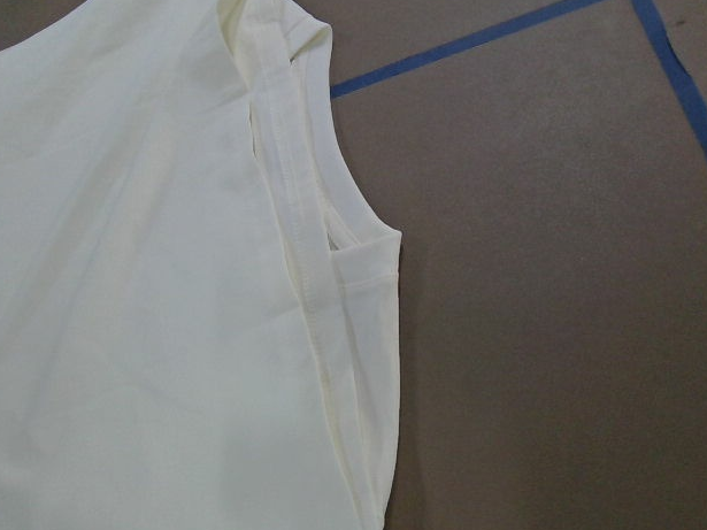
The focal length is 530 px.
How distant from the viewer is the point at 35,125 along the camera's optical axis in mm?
441

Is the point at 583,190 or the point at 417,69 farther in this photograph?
the point at 417,69

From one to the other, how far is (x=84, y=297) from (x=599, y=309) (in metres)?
0.309

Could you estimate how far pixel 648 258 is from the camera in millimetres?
245

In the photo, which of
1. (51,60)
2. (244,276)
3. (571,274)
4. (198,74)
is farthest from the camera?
(51,60)

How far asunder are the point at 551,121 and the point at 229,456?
247 millimetres

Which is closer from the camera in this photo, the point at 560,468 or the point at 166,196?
the point at 560,468

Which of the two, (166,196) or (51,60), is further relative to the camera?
(51,60)

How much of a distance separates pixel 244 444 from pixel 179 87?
0.263 meters

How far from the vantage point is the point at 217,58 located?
389 millimetres

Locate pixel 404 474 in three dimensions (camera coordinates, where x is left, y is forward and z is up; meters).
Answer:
(-0.024, 0.248, -0.097)

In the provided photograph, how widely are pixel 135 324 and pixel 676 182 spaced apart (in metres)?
0.309

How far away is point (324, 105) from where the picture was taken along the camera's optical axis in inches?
13.41

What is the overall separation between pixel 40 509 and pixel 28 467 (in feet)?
0.093

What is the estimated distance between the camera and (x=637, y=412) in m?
0.225

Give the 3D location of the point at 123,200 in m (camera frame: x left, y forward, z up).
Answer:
(0.159, 0.367, 0.045)

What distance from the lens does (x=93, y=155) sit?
1.305 ft

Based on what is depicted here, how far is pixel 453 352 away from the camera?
26.0 cm

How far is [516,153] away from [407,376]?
13.2cm

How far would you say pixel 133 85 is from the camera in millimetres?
414

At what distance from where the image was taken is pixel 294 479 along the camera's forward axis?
263 millimetres

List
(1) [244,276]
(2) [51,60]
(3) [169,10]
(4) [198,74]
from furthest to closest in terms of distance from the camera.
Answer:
(2) [51,60] → (3) [169,10] → (4) [198,74] → (1) [244,276]

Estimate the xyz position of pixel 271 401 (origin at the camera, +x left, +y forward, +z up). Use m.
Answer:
(0.043, 0.282, -0.072)
